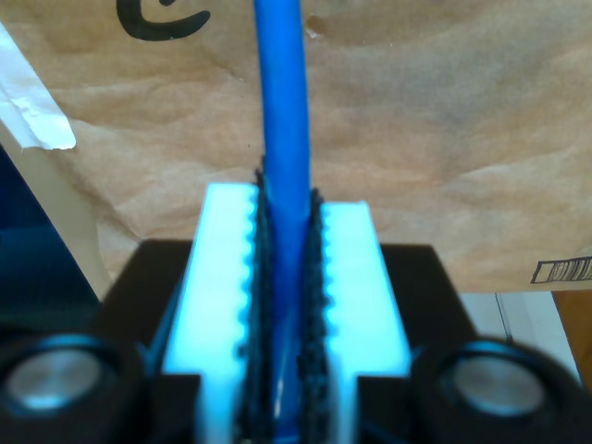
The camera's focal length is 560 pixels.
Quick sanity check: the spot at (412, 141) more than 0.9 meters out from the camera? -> Nope.
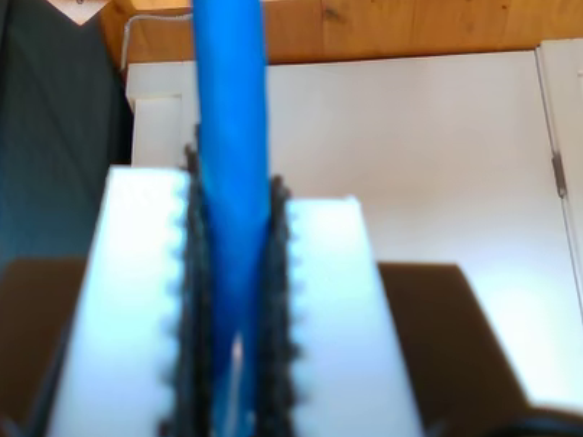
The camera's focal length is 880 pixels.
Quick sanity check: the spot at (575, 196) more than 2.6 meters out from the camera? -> Nope.
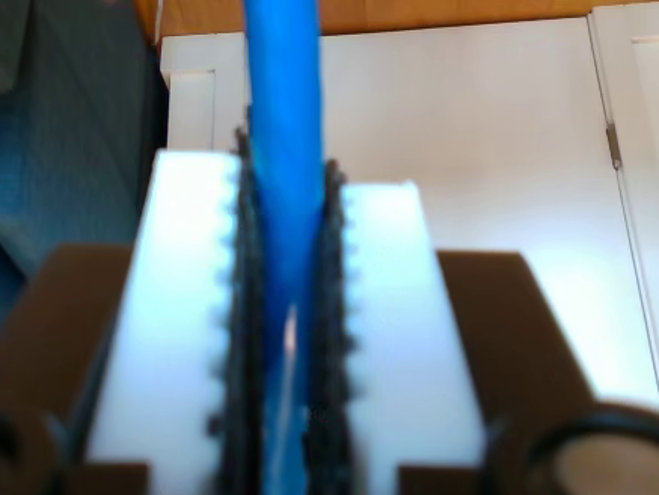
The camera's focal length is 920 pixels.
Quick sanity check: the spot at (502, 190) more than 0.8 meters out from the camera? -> Yep.
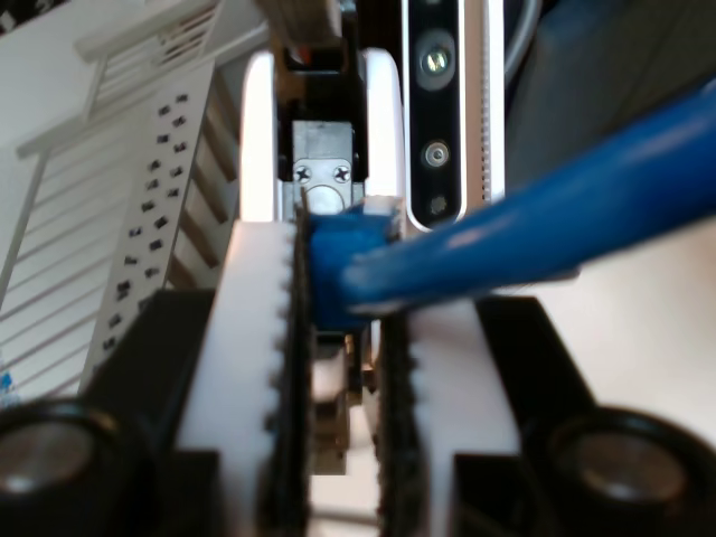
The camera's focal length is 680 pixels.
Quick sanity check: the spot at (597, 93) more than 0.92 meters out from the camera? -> Yep.
